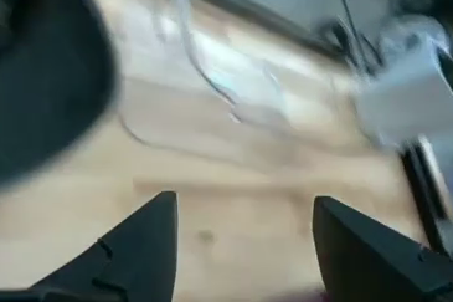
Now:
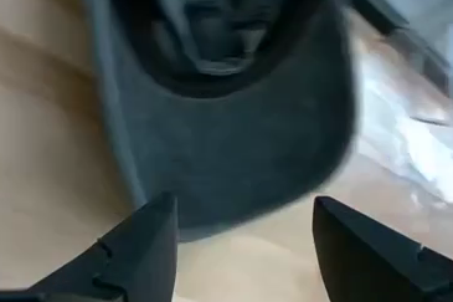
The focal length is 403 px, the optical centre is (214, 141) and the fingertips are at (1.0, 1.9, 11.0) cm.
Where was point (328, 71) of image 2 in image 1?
[77, 22]
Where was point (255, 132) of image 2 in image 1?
[26, 90]
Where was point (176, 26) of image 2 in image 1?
out of view
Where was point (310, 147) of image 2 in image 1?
[84, 87]
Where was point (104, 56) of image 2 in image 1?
out of view
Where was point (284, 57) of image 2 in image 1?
[35, 20]
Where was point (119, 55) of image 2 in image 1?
out of view
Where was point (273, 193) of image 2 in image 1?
[60, 135]
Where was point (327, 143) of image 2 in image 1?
[97, 80]
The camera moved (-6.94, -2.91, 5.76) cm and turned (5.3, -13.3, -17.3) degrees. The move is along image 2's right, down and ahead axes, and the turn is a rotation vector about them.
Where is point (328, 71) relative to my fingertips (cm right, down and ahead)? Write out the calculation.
Same point in image 1: (77, 22)
Lens distortion: small
Corrected for the turn = (77, 22) rotated by (-5.3, 13.3, 17.3) degrees = (209, 46)
Disparity in x = 209 - 328 = -119 px
Pixels from centre = 209 - 214 = -5 px
Depth = (focal length · move right - pixels from centre · move ahead) / disparity = (403 · (-6.94) - (-5) · 5.76) / (-119) = (-2796.82 - (-28.8)) / (-119) = -2768.02 / (-119) = 23.3 cm
Right of the camera = (x - centre x) · depth / focal length = (328 - 214) · 23.3 / 403 = 6.6 cm
Down from the camera = (y - centre y) · depth / focal length = (71 - 141) · 23.3 / 403 = -4.0 cm
From the fingertips = (right, down, depth) - fingertips = (6.6, -4.0, 23.3) - (1.0, 1.9, 11.0) = (5.6, -5.9, 12.3) cm
Between the fingers? no
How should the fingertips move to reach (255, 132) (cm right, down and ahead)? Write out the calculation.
Same point in image 1: (26, 90)
Lens distortion: small
Corrected for the turn = (26, 90) rotated by (-5.3, 13.3, 17.3) degrees = (147, 94)
Disparity in x = 147 - 255 = -108 px
Pixels from centre = 147 - 214 = -67 px
Depth = (focal length · move right - pixels from centre · move ahead) / disparity = (403 · (-6.94) - (-67) · 5.76) / (-108) = (-2796.82 - (-385.92)) / (-108) = -2410.9 / (-108) = 22.3 cm
Right of the camera = (x - centre x) · depth / focal length = (255 - 214) · 22.3 / 403 = 2.3 cm
Down from the camera = (y - centre y) · depth / focal length = (132 - 141) · 22.3 / 403 = -0.5 cm
From the fingertips = (right, down, depth) - fingertips = (2.3, -0.5, 22.3) - (1.0, 1.9, 11.0) = (1.3, -2.4, 11.3) cm
Between the fingers? no
